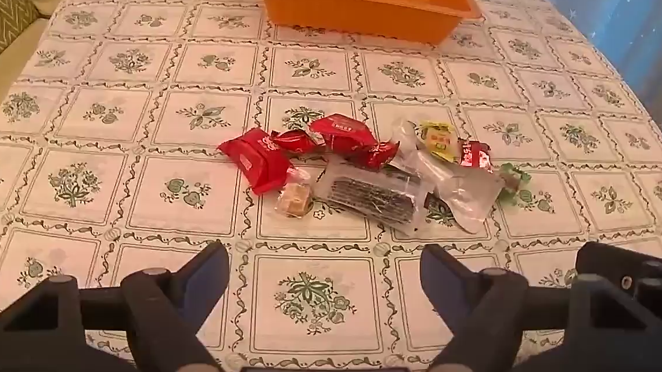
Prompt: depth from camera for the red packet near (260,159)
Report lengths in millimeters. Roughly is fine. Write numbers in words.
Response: three hundred thirty-six millimetres

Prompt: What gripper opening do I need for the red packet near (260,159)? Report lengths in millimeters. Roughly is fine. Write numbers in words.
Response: thirty-five millimetres

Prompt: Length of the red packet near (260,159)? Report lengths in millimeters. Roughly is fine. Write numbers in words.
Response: fifty-three millimetres

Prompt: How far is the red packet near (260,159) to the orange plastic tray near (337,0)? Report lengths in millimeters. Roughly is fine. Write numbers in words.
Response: two hundred twenty-three millimetres

